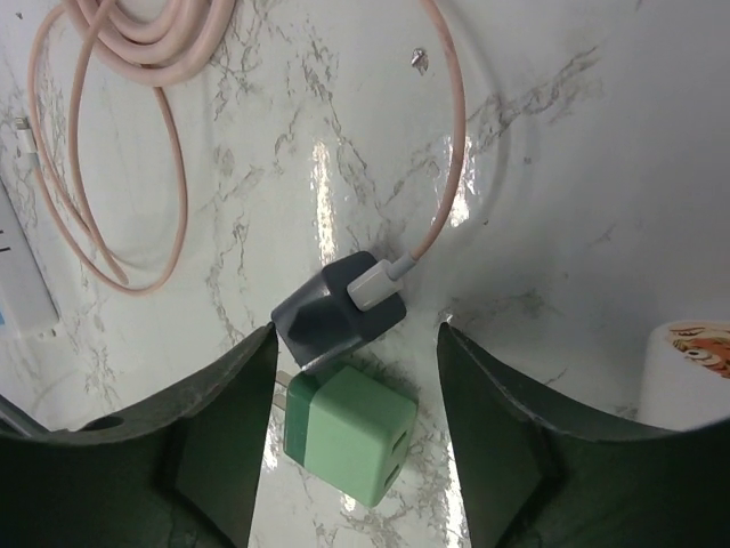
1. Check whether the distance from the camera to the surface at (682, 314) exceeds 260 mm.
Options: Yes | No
No
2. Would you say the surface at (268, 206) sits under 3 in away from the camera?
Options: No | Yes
No
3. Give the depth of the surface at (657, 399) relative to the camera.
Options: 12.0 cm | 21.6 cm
12.0 cm
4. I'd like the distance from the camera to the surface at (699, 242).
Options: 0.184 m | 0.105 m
0.105 m
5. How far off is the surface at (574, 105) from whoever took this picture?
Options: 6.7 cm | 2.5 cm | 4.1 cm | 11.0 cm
11.0 cm
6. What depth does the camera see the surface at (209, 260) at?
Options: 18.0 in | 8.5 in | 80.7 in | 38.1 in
8.5 in
